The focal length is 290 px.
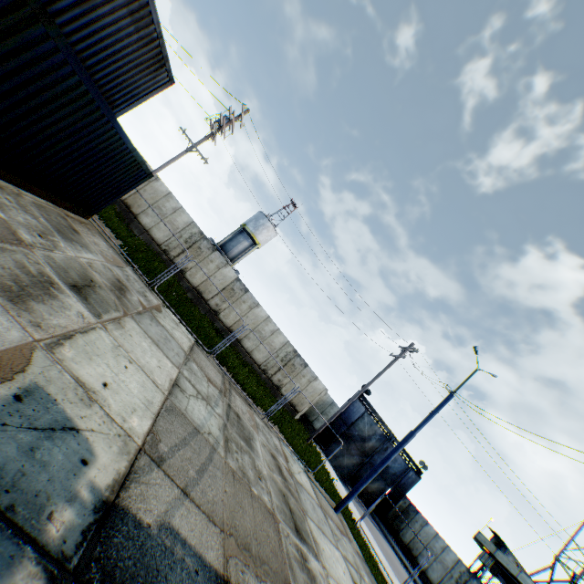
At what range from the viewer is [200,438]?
20.9 ft

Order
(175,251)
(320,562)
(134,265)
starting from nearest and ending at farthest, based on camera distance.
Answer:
(320,562)
(134,265)
(175,251)

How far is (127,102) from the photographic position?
1109cm

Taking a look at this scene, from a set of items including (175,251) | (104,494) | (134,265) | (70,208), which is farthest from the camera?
(175,251)

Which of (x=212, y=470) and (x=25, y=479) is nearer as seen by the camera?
(x=25, y=479)

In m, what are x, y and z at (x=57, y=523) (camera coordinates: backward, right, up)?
(-2.61, -2.10, -2.07)

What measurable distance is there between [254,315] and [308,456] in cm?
986

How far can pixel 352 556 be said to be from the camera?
34.1 feet

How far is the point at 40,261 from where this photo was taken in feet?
18.7

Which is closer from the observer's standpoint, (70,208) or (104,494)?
(104,494)

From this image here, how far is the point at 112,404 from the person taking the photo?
14.8ft

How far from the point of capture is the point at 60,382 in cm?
388

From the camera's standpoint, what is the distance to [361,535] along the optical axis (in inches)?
552

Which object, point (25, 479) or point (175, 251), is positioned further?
point (175, 251)

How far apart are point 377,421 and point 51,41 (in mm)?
30477

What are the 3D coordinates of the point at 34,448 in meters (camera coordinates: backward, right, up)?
(-2.92, -2.58, -1.56)

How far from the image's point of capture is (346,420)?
2688 cm

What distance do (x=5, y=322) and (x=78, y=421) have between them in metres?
1.60

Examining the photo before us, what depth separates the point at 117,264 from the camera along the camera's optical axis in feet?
34.2

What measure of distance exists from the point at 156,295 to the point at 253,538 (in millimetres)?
9686

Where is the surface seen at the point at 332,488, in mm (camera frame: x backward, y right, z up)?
(-15609, 2171, -10512)

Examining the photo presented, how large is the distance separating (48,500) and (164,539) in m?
1.55

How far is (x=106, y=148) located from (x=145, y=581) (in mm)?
9709
